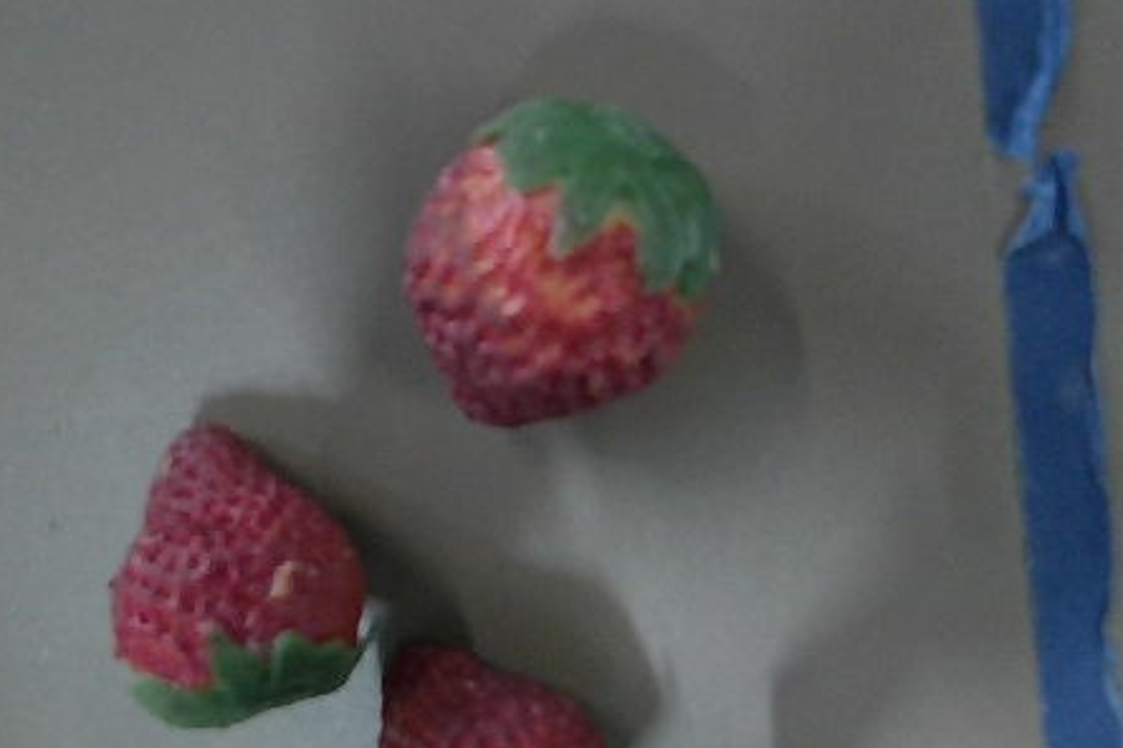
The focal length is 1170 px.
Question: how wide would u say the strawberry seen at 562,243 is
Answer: 32 mm

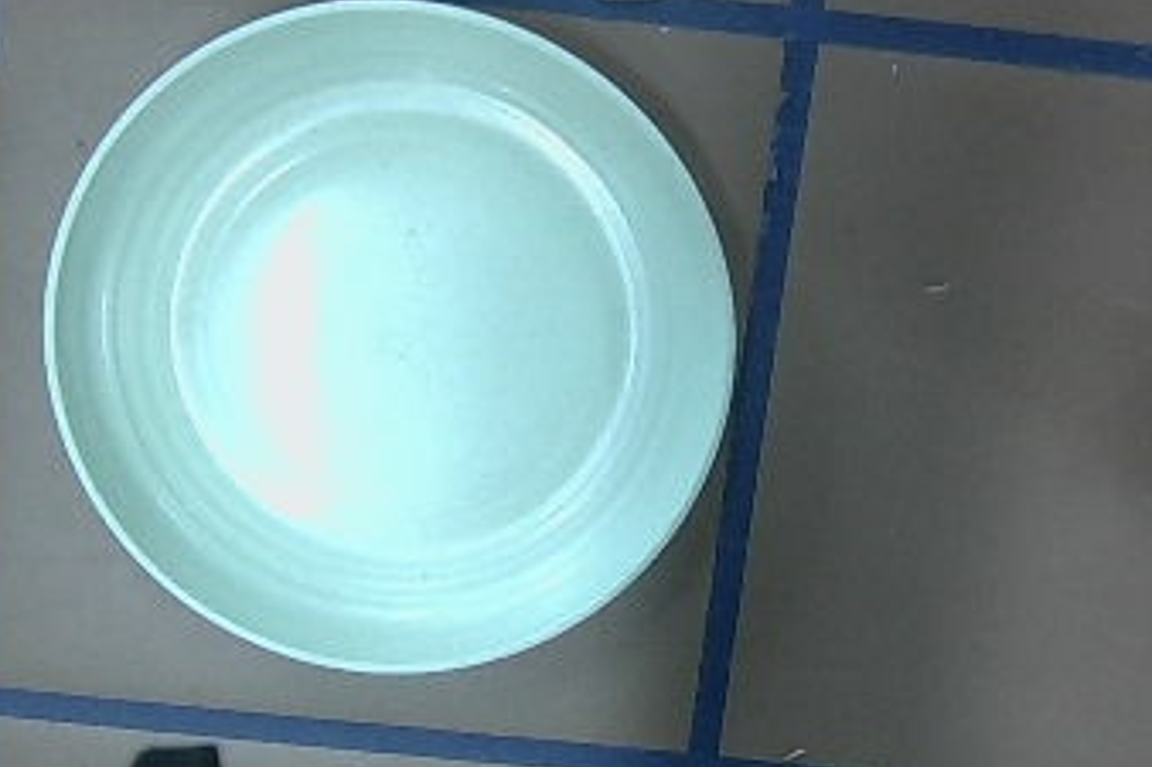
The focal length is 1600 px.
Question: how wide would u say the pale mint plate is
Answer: 196 mm

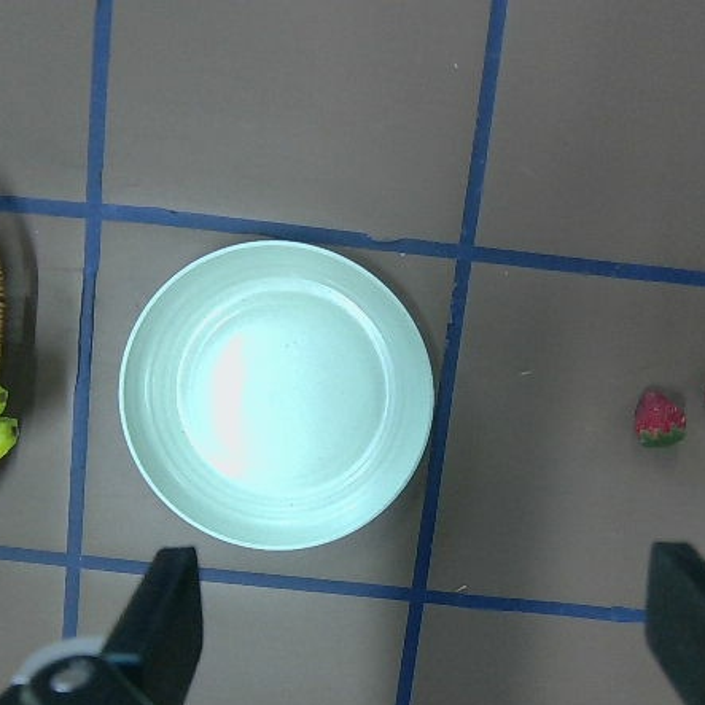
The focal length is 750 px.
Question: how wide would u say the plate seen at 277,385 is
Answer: 196 mm

